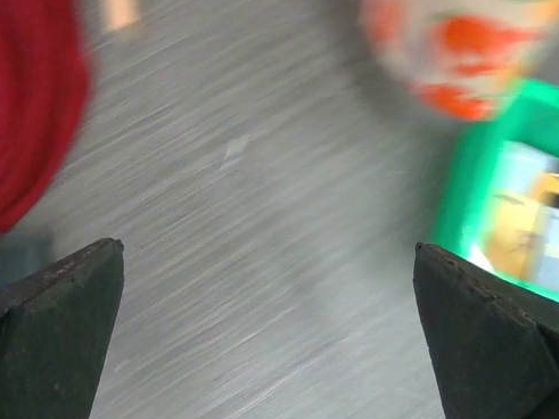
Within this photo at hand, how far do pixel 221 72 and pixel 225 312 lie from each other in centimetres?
16.7

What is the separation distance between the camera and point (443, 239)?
1.047 feet

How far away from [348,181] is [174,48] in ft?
0.512

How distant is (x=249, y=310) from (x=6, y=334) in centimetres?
25.2

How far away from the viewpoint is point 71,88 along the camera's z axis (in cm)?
32.2

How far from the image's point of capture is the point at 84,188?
1.096 ft

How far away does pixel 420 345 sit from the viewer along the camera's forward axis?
33.3 centimetres

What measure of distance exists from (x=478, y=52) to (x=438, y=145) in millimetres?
134

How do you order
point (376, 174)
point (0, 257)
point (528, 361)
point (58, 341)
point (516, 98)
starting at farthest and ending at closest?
point (376, 174) → point (0, 257) → point (516, 98) → point (58, 341) → point (528, 361)

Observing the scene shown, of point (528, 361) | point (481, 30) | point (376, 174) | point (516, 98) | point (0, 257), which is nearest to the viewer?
point (528, 361)

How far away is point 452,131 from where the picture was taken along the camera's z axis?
1.145 feet

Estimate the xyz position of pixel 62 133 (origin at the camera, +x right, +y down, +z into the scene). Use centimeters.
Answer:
(-14.4, -5.0, 32.1)

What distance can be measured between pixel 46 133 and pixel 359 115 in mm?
210

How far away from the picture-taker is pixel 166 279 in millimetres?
330

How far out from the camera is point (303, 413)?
32.5 cm

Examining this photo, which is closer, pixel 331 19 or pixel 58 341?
pixel 58 341

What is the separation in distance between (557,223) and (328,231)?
0.148 metres

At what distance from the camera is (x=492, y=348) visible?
0.096 m

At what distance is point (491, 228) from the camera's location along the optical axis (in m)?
0.320

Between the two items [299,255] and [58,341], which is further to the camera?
[299,255]

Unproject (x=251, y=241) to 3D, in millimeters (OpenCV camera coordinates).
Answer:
(-19, 22, 335)

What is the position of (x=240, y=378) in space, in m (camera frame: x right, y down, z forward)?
(-0.025, 0.110, 0.326)

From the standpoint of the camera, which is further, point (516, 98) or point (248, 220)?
point (248, 220)
